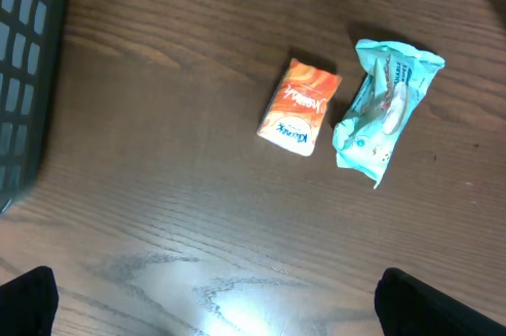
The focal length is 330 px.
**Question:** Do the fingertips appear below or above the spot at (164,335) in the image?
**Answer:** above

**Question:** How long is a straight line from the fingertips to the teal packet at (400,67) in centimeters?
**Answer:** 26 centimetres

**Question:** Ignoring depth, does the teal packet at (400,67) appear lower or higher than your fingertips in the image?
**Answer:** higher

